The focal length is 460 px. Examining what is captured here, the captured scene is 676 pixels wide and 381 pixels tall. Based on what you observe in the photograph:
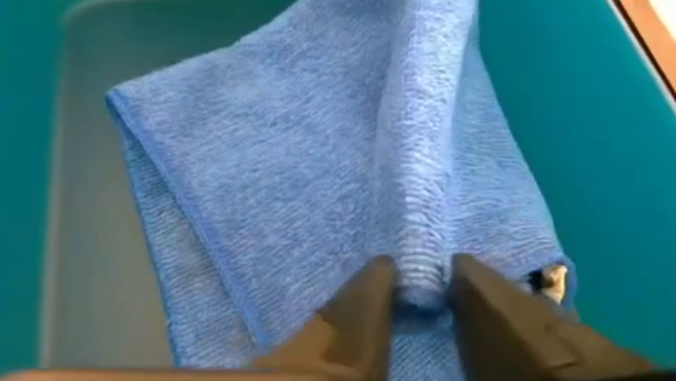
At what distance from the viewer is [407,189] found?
0.114 meters

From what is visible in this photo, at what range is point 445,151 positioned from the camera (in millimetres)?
121

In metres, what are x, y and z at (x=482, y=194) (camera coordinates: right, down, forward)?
(0.045, 0.001, 0.139)

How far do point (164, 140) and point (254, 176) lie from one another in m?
0.035

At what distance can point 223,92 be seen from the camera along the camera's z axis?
17.8 cm

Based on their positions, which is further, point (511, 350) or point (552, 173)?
point (552, 173)

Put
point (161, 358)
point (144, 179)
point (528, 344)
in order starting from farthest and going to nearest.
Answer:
point (144, 179), point (161, 358), point (528, 344)

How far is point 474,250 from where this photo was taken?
0.128 m

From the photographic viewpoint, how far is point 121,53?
19.1cm

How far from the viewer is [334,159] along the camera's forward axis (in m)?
0.165

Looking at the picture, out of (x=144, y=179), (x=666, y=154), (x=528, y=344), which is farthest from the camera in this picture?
(x=144, y=179)

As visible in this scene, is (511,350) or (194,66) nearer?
(511,350)

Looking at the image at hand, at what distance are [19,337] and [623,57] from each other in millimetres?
189

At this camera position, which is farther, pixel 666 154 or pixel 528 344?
pixel 666 154

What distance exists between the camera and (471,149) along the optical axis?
14.8 centimetres

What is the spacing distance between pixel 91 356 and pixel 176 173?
62 mm

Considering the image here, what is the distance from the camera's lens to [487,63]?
0.194 metres

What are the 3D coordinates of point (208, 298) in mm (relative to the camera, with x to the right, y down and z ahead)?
(-40, 34, 149)

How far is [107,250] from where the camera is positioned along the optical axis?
0.514ft

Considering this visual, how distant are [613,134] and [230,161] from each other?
0.126 meters

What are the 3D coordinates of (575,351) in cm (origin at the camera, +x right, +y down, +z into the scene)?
(3.2, 2.1, 5.9)

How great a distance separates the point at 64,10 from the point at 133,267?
109 mm

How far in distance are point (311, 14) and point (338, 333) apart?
0.500ft
